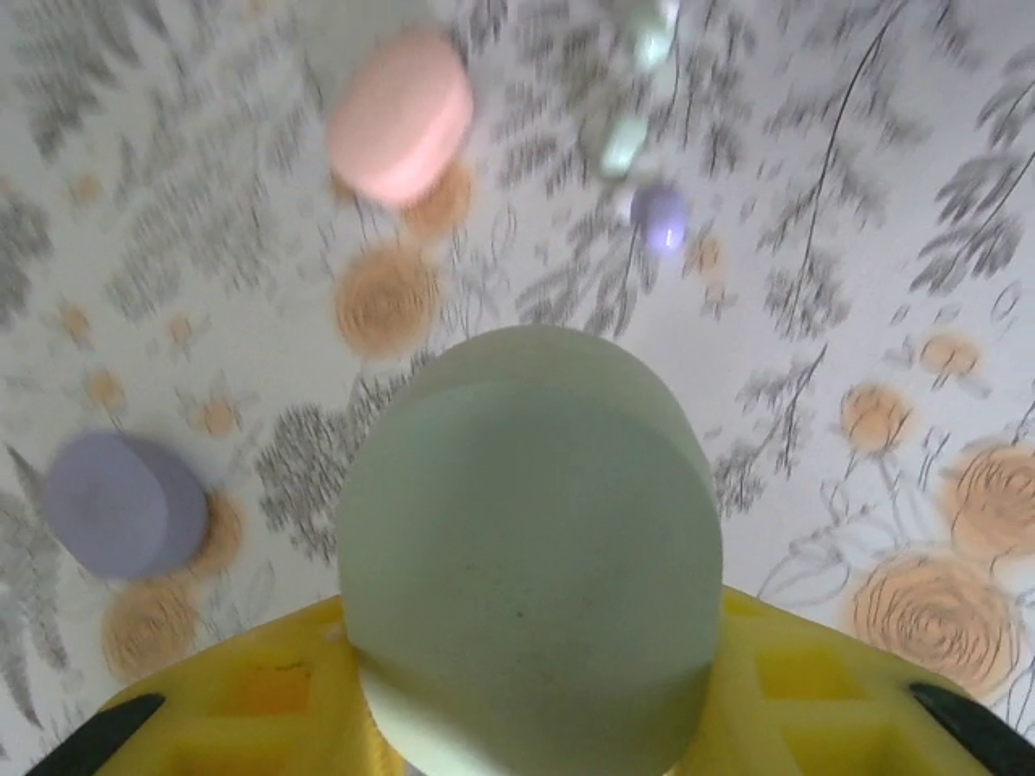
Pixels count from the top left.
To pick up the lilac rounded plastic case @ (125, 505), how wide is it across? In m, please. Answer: roughly 0.061 metres
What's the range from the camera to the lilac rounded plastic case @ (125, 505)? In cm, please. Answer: roughly 20.9 centimetres
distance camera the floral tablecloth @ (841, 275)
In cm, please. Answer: roughly 18.9 centimetres
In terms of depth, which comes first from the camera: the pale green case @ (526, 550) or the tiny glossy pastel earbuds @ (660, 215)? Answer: the pale green case
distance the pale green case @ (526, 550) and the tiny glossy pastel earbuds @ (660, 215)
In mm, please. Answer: roughly 152 millimetres
